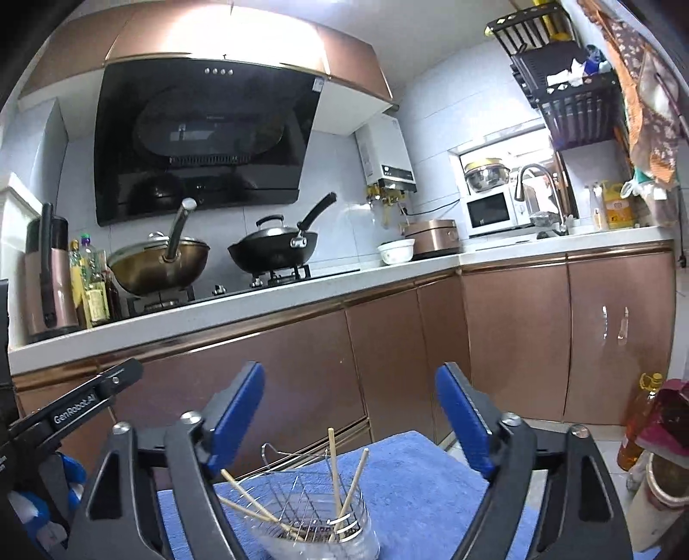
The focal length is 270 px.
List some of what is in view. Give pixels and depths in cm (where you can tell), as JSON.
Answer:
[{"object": "clear utensil holder", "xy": [319, 528]}, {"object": "oil bottle", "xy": [637, 422]}, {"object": "blue towel", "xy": [414, 483], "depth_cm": 34.1}]

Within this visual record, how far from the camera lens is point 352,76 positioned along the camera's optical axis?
94.1cm

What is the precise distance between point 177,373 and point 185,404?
0.06 m

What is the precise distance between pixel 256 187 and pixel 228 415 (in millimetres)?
1102

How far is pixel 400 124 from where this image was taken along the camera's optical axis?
1655 mm

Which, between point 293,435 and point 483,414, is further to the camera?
point 293,435

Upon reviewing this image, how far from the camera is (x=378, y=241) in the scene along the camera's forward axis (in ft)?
5.03

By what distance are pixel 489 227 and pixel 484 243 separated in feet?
0.34

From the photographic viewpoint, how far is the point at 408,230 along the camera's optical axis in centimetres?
147.5

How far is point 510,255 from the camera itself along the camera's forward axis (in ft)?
2.73

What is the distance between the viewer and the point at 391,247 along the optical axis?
134.7 cm

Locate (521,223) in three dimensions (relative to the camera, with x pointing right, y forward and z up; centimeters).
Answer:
(90.6, 116.8, 36.9)

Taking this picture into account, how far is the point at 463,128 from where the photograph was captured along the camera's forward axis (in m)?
1.33

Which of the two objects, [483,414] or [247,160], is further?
[247,160]

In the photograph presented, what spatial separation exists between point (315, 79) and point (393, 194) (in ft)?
2.93

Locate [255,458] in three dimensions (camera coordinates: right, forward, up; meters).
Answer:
(-0.206, 0.467, -0.357)

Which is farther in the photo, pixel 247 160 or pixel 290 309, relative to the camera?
pixel 247 160

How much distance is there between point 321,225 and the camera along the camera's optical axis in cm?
130.4
